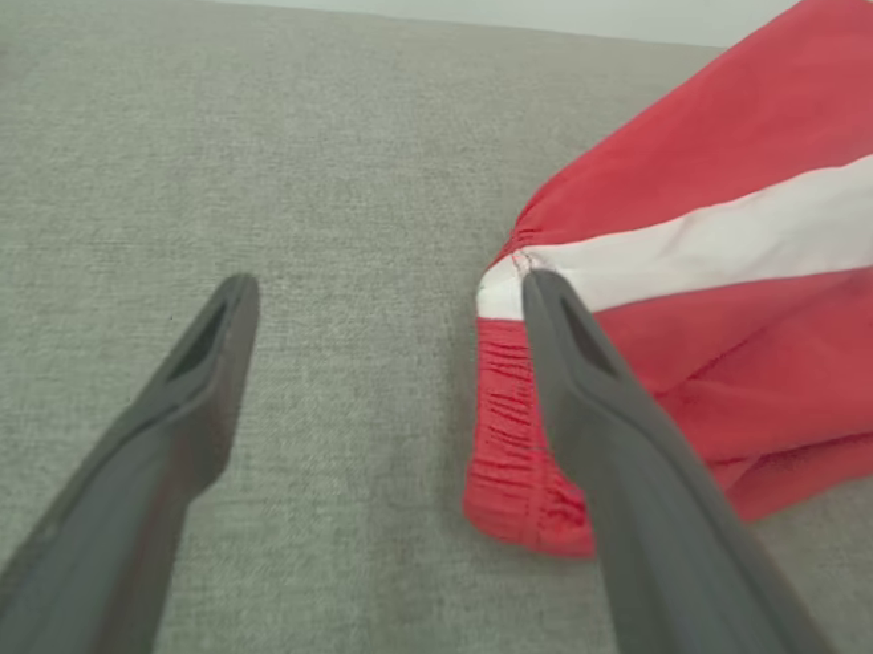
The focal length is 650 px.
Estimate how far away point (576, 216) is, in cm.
18.8
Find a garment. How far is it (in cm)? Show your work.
Pixel: (817, 236)
Opposite edges: (669, 93), (847, 478)
Apparent size = √((847 - 669)² + (478 - 93)²) = 424 px
True size ≈ 12.8 cm
Distance = focal length × true size / apparent size = 650 × 12.8 / 424 = 19.6 cm
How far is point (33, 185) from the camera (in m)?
0.229
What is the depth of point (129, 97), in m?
0.281
